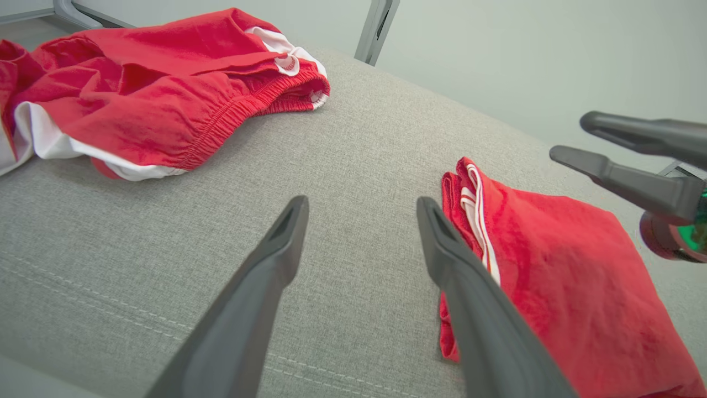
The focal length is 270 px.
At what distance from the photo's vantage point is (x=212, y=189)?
0.199 metres

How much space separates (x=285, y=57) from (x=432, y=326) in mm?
249

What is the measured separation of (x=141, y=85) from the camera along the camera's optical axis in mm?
194

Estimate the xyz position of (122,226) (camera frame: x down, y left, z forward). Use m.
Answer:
(0.024, 0.150, 0.173)

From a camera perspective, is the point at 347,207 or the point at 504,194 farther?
the point at 504,194

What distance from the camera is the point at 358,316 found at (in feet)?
0.596

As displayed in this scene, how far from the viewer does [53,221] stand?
16.6 cm

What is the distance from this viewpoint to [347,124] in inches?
11.21

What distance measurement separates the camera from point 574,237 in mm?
237

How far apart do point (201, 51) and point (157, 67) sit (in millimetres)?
65

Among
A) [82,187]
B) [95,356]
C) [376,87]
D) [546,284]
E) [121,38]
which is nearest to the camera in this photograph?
[95,356]

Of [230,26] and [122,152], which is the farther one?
[230,26]

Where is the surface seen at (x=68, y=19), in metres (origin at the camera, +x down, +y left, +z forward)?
(-0.516, 0.855, 0.760)

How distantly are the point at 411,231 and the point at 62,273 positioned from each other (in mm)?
236

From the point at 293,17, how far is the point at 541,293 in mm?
795

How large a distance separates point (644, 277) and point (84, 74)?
49.9 centimetres

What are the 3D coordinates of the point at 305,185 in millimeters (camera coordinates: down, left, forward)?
(-4, 37, 221)

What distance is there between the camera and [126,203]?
0.590 ft

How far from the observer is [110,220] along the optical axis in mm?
173

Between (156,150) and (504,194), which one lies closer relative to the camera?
(156,150)

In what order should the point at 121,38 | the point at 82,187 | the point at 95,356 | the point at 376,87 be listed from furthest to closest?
the point at 376,87 > the point at 121,38 > the point at 82,187 > the point at 95,356

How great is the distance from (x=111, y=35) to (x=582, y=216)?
1.538ft

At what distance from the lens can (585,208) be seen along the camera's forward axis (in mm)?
261
